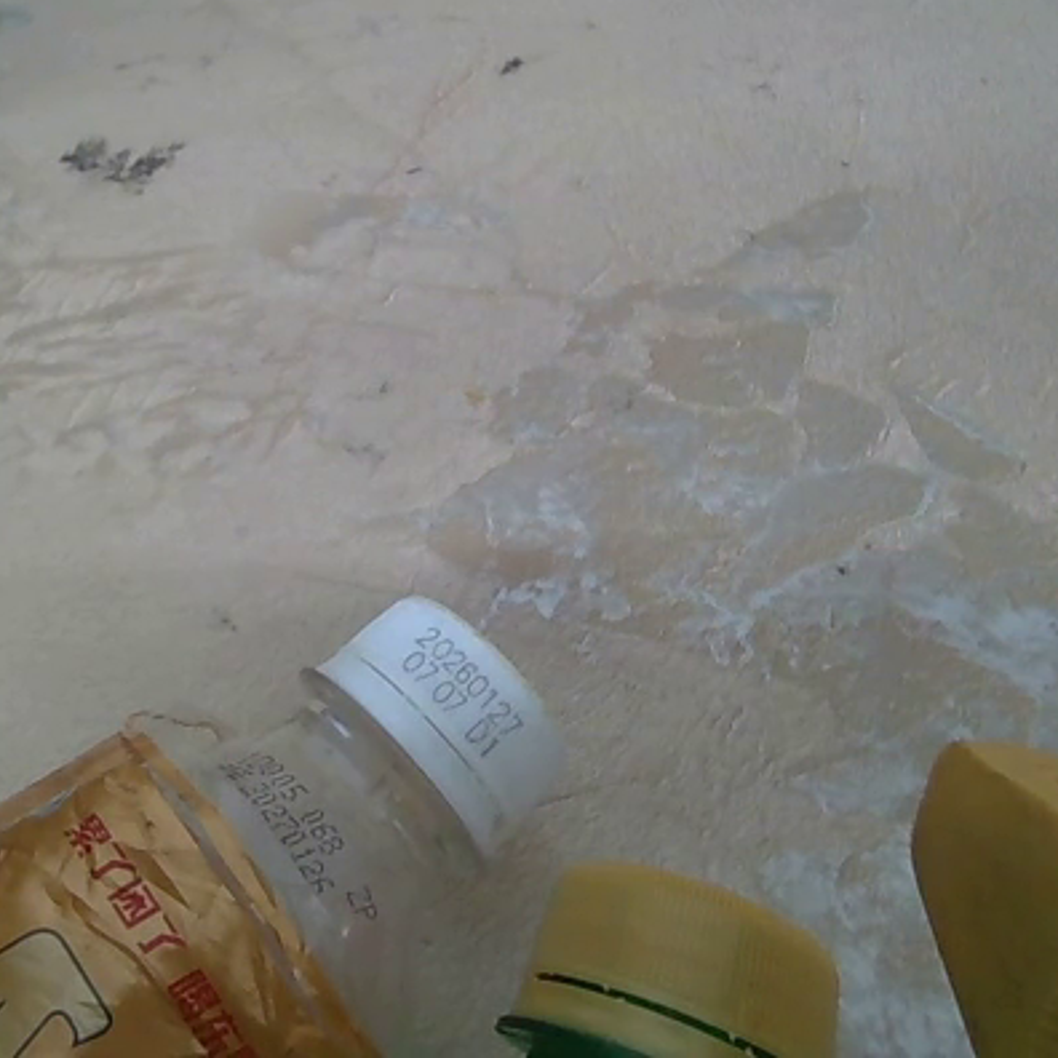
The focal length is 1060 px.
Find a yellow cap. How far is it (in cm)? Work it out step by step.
Position in the image: (674, 981)
Endpoints: (533, 960), (832, 960)
Span in the image = 832 - 533 = 299 px
Physical span ~ 3.0 cm
Depth = focal length * physical span / span in the image = 1060 * 3.0 / 299 = 10.6 cm
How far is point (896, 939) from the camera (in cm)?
13.4
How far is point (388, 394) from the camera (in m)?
0.202
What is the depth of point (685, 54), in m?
0.253
